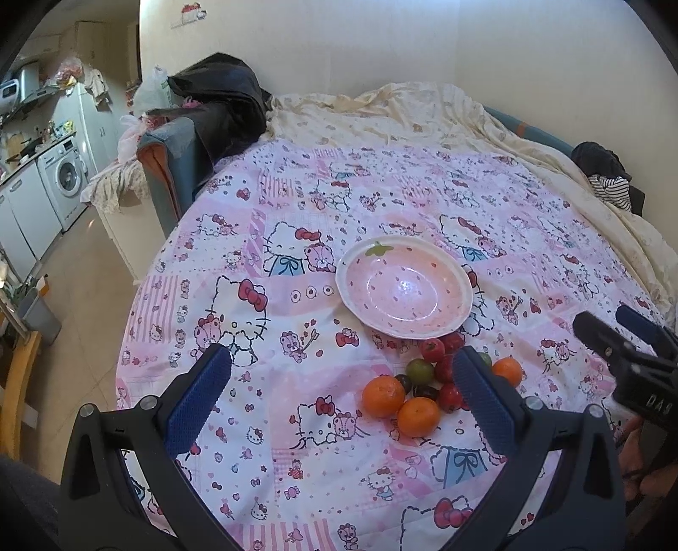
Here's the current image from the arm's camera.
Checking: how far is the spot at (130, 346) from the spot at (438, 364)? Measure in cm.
37.5 cm
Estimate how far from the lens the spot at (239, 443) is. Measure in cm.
19.2 cm
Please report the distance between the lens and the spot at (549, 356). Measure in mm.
294 mm
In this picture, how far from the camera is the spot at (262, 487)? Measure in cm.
16.8 cm
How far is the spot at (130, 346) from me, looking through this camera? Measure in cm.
23.0 cm
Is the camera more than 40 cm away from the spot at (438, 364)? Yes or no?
no
